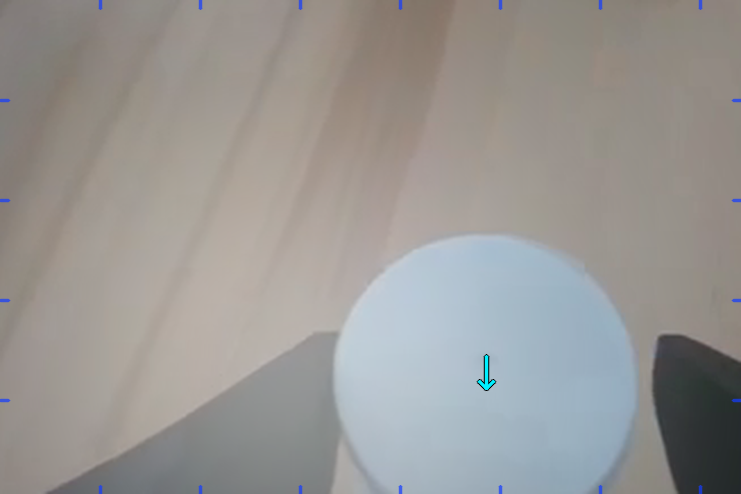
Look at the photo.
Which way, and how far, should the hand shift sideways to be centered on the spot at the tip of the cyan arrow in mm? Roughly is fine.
5 mm to the left
